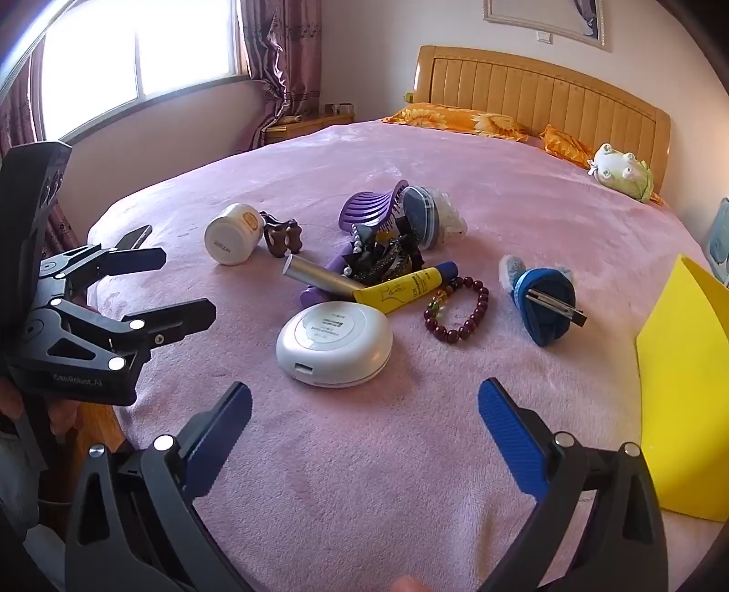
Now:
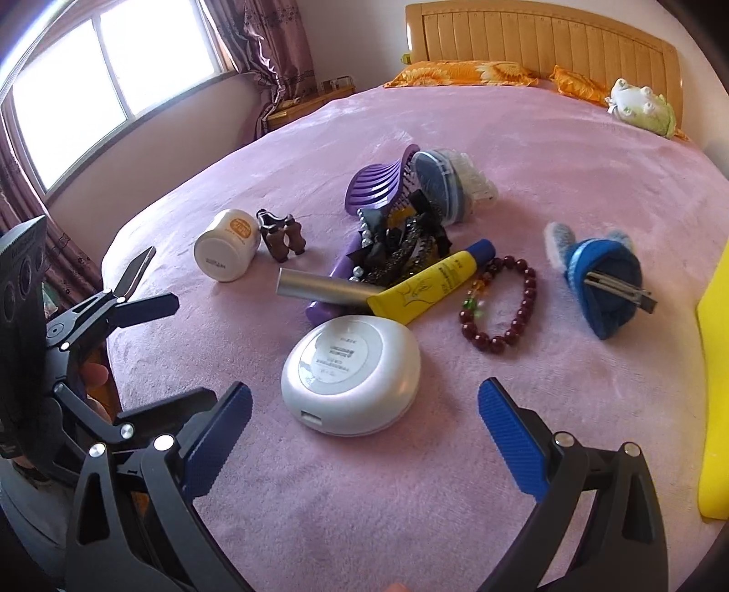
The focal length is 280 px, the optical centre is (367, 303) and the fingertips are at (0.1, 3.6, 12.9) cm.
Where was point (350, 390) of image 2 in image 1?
[338, 348]
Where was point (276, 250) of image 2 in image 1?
[276, 246]
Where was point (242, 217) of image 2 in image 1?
[252, 212]
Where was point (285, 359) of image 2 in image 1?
[281, 327]
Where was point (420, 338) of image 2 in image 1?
[392, 325]
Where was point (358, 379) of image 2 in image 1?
[346, 341]
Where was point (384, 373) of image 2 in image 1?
[366, 339]
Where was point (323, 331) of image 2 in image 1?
[317, 308]
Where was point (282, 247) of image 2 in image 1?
[282, 245]
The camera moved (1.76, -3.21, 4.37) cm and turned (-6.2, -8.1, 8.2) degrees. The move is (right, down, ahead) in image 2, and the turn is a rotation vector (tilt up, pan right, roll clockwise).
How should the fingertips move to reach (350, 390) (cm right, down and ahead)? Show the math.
Match in image 1: (338, 348)
Lens distortion: small
Without the rotation = (338, 348) rotated by (6.2, 8.1, -8.2) degrees = (382, 318)
Parallax in y = 318 - 390 = -72 px
Pixels from centre = 318 - 303 = 15 px
Depth = (focal length · move down - pixels from centre · move ahead) / parallax = (280 · (-3.21) - 15 · 4.37) / (-72) = (-898.8 - 65.55) / (-72) = -964.35 / (-72) = 13.4 cm
Right of the camera ≈ -0.9 cm
Down from the camera ≈ 4.3 cm
Offset = (right, down, depth) - fingertips = (-0.9, 4.3, 13.4) - (0.1, 3.6, 12.9) = (-1.0, 0.7, 0.5) cm
Between the fingers? yes
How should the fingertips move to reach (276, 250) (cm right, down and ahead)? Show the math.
Match in image 1: (276, 246)
Lens distortion: small
Without the rotation = (276, 246) rotated by (6.2, 8.1, -8.2) degrees = (307, 227)
Parallax in x = 307 - 276 = 31 px
Pixels from centre = 307 - 367 = -60 px
Depth = (focal length · move right - pixels from centre · move ahead) / parallax = (280 · 1.76 - (-60) · 4.37) / 31 = (492.8 - (-262.2)) / 31 = 755 / 31 = 24.4 cm
Right of the camera ≈ -8.3 cm
Down from the camera ≈ -4.9 cm
Offset = (right, down, depth) - fingertips = (-8.3, -4.9, 24.4) - (0.1, 3.6, 12.9) = (-8.4, -8.5, 11.5) cm
Between the fingers? no
